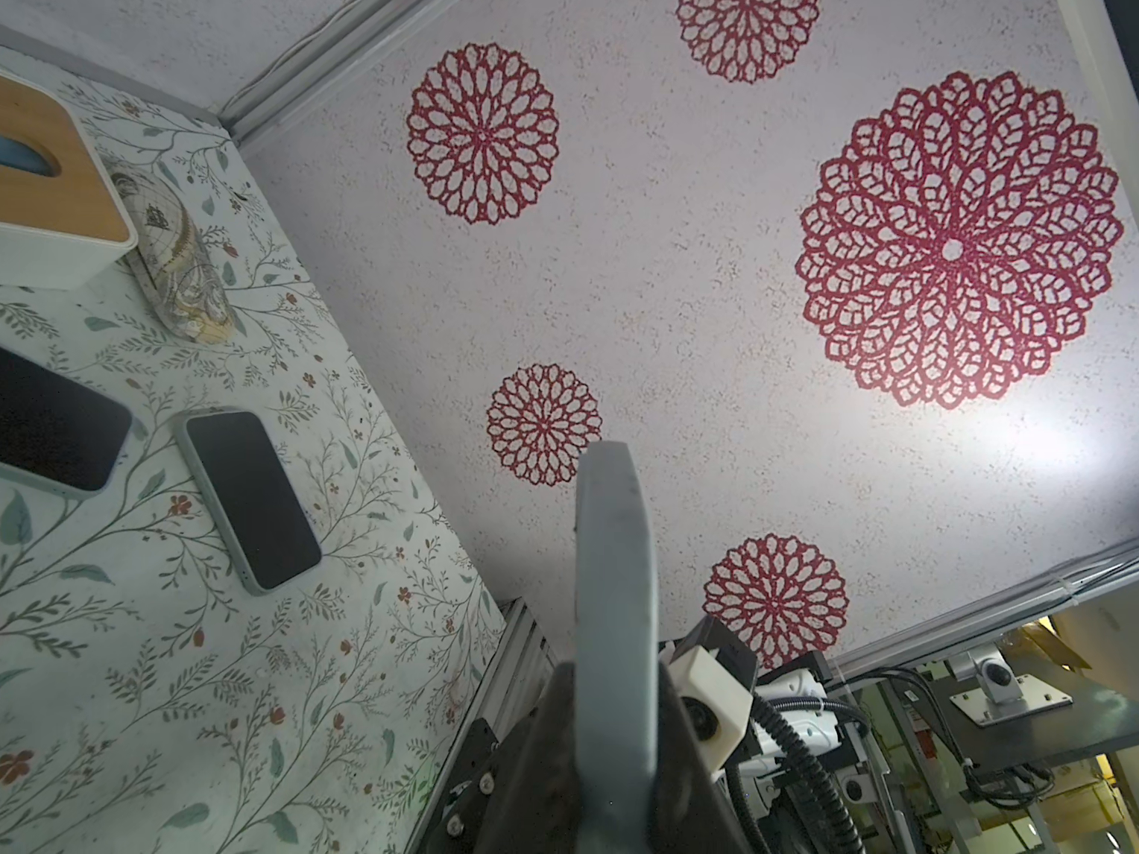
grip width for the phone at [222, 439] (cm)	6.7
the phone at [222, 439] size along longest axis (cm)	15.0
